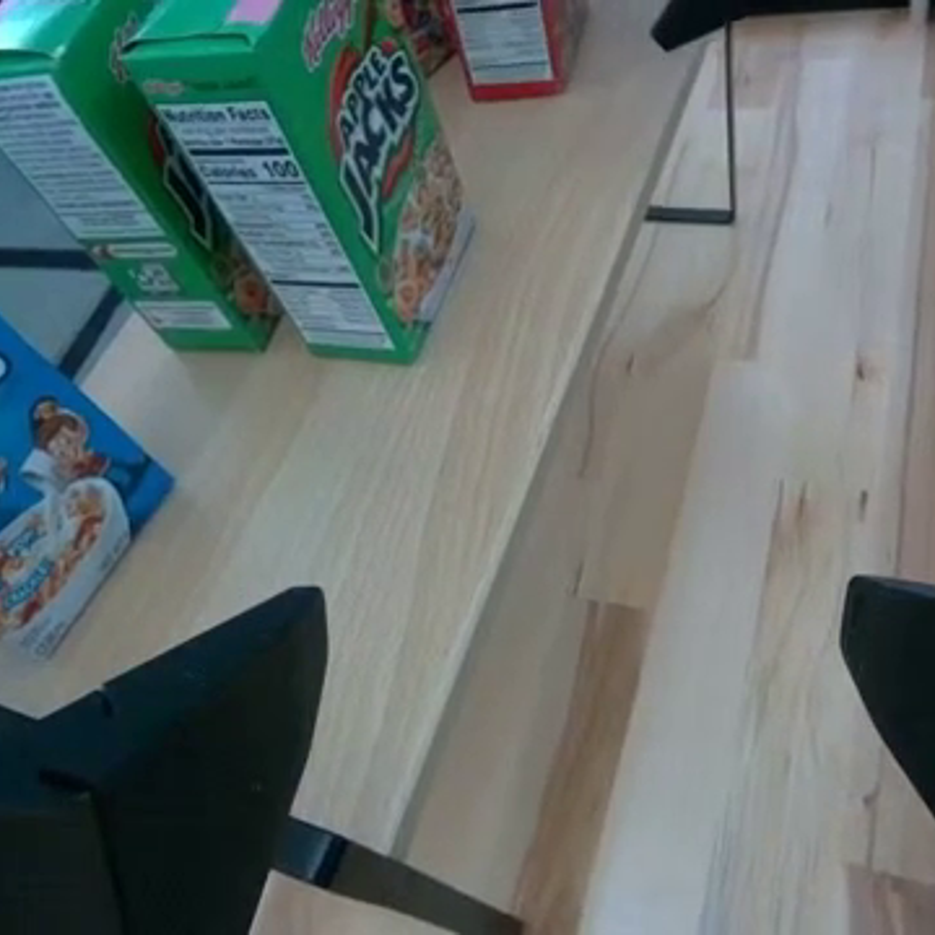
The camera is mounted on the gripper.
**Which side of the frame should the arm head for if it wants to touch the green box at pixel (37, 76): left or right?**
Left.

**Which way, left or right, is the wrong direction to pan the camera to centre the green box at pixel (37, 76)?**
Right.

